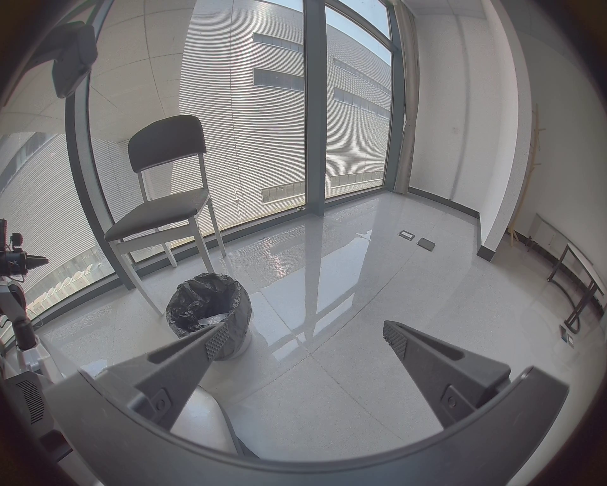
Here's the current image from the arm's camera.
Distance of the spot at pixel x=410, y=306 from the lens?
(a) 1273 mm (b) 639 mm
(b)
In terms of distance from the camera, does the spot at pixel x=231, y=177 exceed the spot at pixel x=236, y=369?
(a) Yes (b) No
(a)
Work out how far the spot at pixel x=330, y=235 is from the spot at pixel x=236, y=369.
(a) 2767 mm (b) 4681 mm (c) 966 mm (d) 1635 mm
(c)
